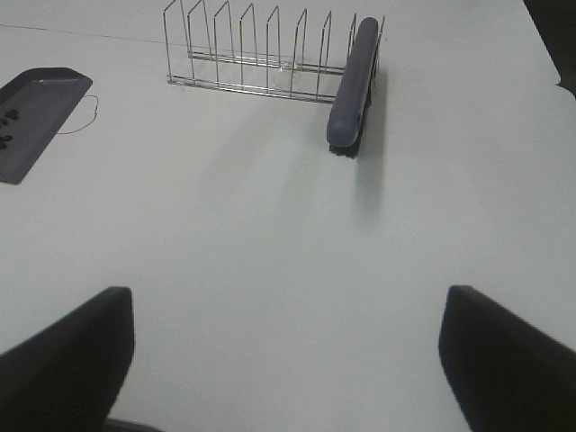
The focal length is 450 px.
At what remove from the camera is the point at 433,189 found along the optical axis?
1.731ft

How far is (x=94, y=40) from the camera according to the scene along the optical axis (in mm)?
746

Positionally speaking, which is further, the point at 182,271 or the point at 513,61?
the point at 513,61

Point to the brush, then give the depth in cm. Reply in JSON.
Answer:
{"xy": [353, 81], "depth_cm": 46.5}

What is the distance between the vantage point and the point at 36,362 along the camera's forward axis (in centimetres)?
8.0

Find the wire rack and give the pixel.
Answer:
(253, 54)

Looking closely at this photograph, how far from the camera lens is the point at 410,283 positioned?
17.17 inches

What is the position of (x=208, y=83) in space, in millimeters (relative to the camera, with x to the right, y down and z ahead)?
(-119, -174, 669)

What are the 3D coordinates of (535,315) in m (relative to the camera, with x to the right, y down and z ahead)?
(0.227, 0.105, 0.417)

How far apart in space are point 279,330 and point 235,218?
0.140 meters

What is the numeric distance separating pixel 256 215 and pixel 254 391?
18.8cm

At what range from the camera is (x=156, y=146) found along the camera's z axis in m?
0.568

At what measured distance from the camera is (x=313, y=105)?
0.641 metres

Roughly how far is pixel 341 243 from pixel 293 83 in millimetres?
310

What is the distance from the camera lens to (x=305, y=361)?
38.0 cm

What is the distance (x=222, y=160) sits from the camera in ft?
1.815

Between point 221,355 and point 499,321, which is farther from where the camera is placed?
point 221,355

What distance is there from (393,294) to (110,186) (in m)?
0.332

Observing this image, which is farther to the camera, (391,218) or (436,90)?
(436,90)
